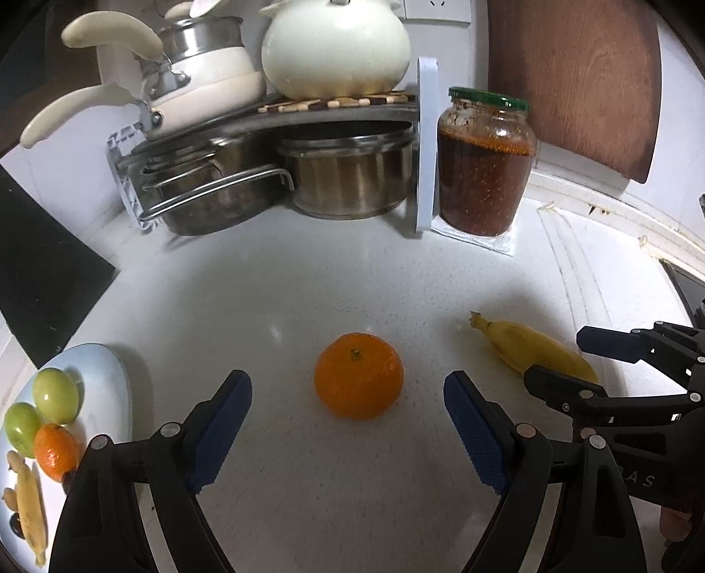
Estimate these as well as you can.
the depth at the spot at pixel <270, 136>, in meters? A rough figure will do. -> 0.28
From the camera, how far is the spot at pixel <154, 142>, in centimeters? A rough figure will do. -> 23
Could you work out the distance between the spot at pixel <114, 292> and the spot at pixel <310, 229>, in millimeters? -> 257
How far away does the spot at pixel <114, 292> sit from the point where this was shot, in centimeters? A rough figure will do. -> 25
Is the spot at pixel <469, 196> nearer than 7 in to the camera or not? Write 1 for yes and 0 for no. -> 0
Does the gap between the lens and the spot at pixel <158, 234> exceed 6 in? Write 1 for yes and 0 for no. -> 1
